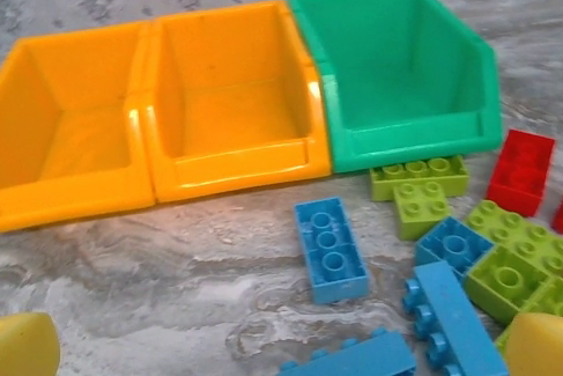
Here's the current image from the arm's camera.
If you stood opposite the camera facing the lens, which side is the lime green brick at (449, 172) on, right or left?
Left.
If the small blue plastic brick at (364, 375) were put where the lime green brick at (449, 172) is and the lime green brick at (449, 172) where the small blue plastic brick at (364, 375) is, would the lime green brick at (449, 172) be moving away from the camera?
No.
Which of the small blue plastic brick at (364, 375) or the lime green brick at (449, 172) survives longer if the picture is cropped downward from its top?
The small blue plastic brick.
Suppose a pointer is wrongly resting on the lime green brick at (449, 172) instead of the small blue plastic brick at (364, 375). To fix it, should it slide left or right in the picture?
Left.
